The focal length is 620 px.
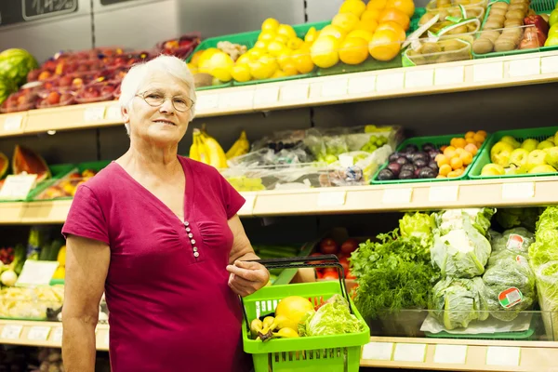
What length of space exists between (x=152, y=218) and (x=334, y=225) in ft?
5.60

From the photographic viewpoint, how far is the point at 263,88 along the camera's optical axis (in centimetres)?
298

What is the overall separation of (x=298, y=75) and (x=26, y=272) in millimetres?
1951

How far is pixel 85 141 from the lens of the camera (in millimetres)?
4152

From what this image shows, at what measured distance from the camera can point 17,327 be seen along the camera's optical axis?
3.22 meters

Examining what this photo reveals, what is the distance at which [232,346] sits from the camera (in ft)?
6.75

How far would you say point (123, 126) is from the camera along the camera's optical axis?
12.9ft

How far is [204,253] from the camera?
200 centimetres

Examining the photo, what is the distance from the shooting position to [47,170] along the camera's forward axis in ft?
13.2

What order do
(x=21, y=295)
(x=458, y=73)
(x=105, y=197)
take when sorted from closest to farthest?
1. (x=105, y=197)
2. (x=458, y=73)
3. (x=21, y=295)

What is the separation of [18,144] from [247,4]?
1823mm

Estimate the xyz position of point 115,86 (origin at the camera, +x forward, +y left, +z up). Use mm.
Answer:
(3400, 899, 551)

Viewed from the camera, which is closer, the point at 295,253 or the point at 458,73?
the point at 458,73

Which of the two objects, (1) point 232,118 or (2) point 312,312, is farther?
(1) point 232,118

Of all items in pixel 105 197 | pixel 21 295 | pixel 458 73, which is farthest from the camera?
pixel 21 295

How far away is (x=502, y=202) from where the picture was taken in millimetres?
2424

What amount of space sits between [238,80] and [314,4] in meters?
0.80

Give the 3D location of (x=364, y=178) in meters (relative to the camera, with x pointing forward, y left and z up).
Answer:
(2.81, -0.39, 0.04)

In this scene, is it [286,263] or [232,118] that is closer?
[286,263]

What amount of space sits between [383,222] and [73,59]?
7.10 feet

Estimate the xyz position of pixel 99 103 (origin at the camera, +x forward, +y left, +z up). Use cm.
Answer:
(331, 96, 44)

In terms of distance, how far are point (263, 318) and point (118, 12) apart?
2689mm

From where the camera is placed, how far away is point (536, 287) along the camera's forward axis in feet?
7.71
